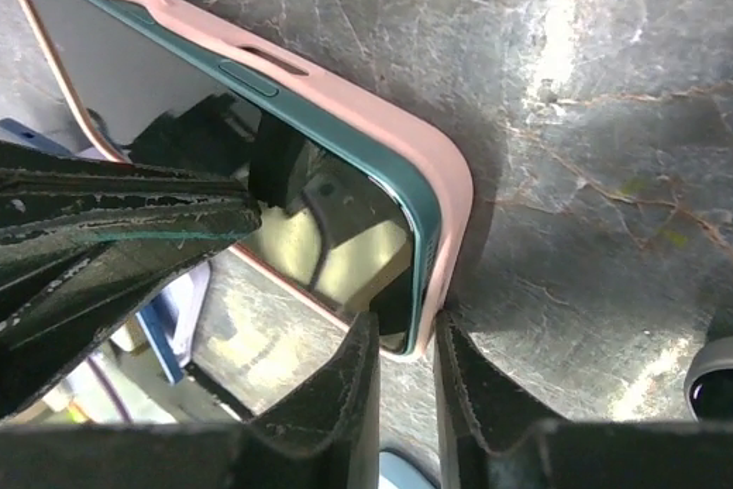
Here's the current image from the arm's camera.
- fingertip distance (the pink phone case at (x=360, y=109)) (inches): 2.4
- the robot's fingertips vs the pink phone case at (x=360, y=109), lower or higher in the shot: lower
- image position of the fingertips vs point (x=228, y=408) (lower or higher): higher
